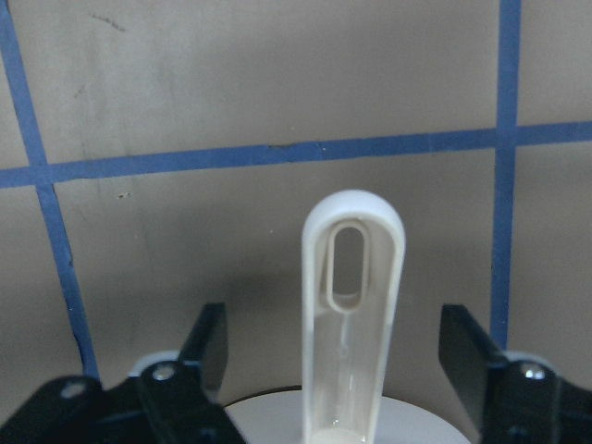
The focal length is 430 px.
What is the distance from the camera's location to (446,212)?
216 mm

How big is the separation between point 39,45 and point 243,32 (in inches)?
3.98

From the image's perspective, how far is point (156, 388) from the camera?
0.096 m

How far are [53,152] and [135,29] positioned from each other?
0.076 m

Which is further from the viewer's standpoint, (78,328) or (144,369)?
(78,328)

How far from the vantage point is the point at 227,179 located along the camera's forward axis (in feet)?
0.715

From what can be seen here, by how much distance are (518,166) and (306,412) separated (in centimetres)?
16.9

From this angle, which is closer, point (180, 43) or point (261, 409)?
point (180, 43)

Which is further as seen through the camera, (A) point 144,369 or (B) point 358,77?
(B) point 358,77

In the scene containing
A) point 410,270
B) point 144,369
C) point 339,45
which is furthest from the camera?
point 410,270

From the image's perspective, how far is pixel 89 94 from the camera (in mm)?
212

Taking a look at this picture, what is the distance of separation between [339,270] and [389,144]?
7.0cm

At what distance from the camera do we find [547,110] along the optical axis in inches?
8.01

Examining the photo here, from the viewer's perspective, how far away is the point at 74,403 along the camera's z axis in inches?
3.71

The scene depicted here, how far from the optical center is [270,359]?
238mm

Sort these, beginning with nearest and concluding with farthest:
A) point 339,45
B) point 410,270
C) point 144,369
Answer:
1. point 144,369
2. point 339,45
3. point 410,270

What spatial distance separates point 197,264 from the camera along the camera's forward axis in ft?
0.748

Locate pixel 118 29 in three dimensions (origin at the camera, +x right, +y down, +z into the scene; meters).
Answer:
(-0.087, -0.092, 0.205)

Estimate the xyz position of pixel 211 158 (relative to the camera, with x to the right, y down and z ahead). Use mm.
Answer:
(-45, -31, 215)

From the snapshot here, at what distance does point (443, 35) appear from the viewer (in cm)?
19.9

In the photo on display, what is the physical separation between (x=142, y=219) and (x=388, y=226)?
12.8 cm

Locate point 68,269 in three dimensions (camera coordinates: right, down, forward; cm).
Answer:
(-12.6, 2.7, 23.3)

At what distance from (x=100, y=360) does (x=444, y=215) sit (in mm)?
206
